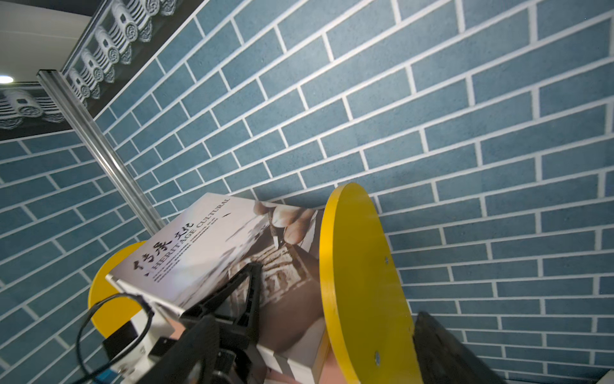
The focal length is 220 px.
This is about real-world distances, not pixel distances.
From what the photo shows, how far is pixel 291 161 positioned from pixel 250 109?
0.379 ft

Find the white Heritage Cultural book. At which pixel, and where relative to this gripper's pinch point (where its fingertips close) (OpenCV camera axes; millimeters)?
(206, 245), offset (-132, 2, 177)

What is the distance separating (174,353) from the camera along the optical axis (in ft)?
0.233

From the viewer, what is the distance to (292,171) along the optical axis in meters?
0.433

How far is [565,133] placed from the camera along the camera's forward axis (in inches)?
10.80

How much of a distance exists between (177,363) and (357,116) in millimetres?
349

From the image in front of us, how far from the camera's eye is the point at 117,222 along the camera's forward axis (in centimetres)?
58.3

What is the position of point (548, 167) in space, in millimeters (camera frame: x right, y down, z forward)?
(321, -44, 294)

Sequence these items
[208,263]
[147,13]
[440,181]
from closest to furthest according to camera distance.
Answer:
[208,263] < [440,181] < [147,13]

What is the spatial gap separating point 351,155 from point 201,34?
321 millimetres

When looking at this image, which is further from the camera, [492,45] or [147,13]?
[147,13]

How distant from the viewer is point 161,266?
254 millimetres

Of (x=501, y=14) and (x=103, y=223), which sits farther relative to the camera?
(x=103, y=223)

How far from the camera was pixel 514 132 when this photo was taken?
29.1 cm

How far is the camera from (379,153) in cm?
36.2

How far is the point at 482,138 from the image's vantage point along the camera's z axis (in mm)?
306

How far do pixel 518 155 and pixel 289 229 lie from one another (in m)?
0.329

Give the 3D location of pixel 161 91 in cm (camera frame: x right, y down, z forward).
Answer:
(-31.1, -21.2, 44.7)
